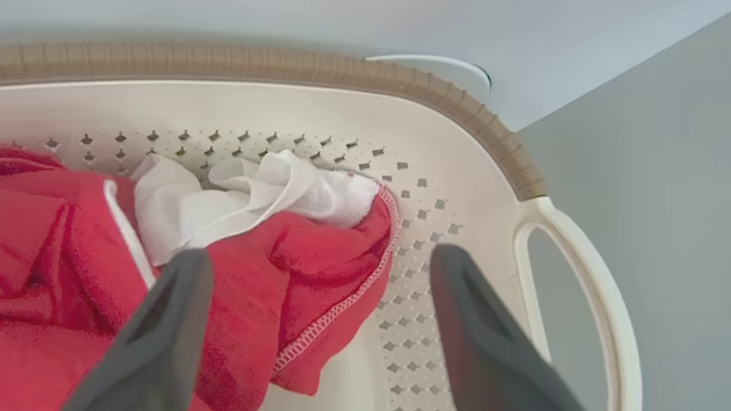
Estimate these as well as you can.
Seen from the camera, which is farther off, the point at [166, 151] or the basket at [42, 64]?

The point at [166, 151]

